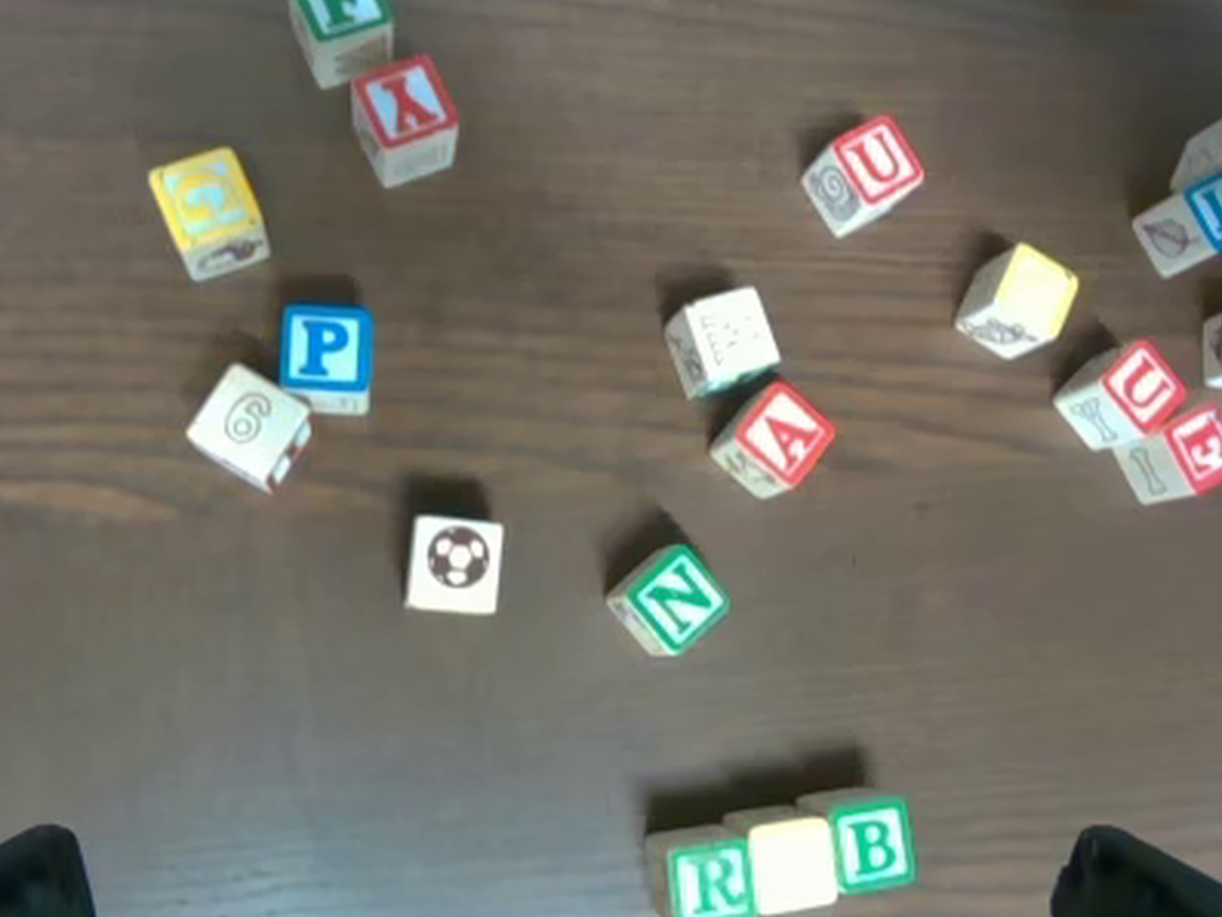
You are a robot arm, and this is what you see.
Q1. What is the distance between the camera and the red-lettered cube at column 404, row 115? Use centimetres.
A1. 35.6 cm

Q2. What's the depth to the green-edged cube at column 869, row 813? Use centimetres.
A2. 35.6 cm

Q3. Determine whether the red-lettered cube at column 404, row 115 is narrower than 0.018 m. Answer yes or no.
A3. no

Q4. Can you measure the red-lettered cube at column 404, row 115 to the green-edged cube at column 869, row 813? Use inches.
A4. 11.8 in

